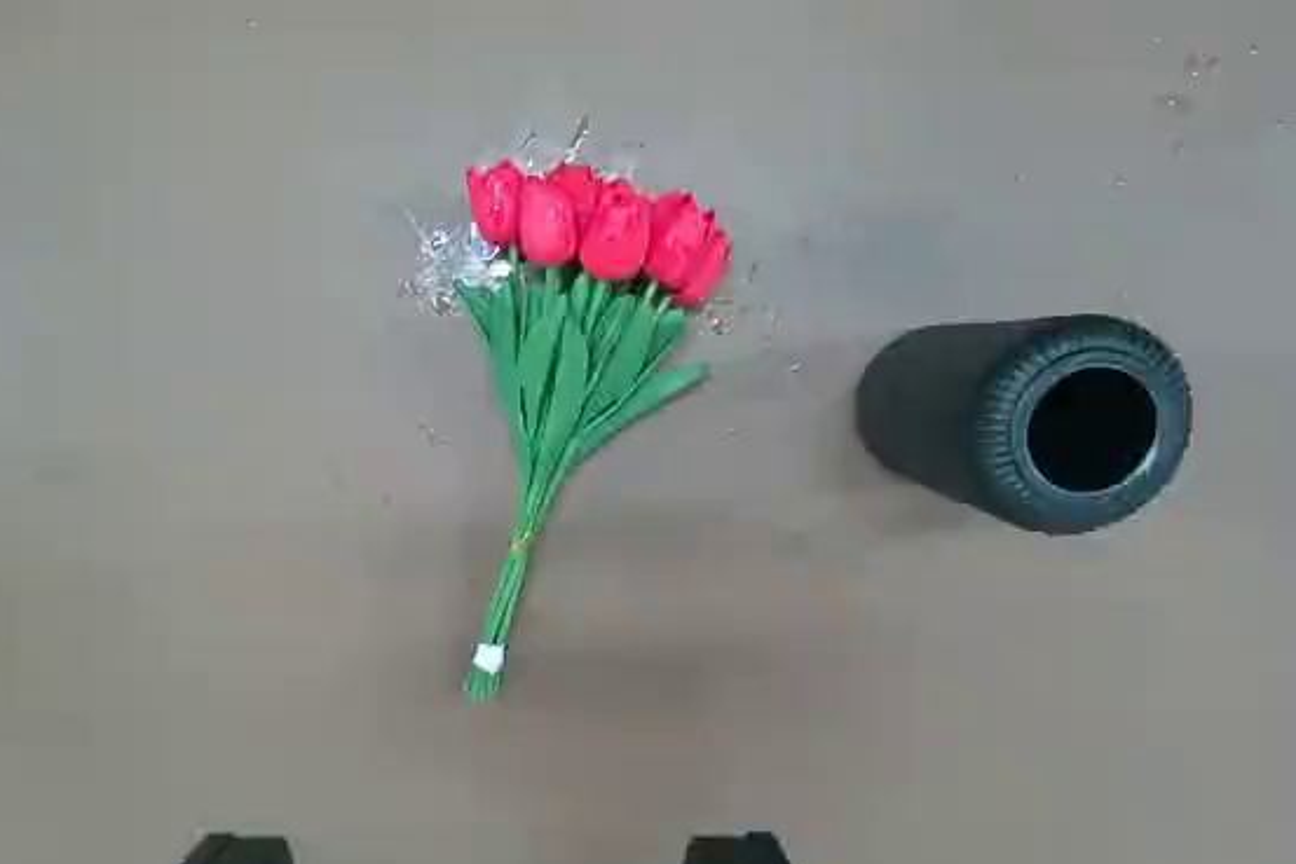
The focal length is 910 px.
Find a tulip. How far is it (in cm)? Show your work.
Position in the image: (617, 242)
Opposite edges: (608, 278), (627, 182)
Apparent size = sqrt((627 - 608)^2 + (278 - 182)^2) = 98 px
Actual size ≈ 5.5 cm
Distance = focal length * actual size / apparent size = 910 * 5.5 / 98 = 51.1 cm
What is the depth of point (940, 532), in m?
0.592
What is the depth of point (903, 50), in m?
0.527
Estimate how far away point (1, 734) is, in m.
0.656
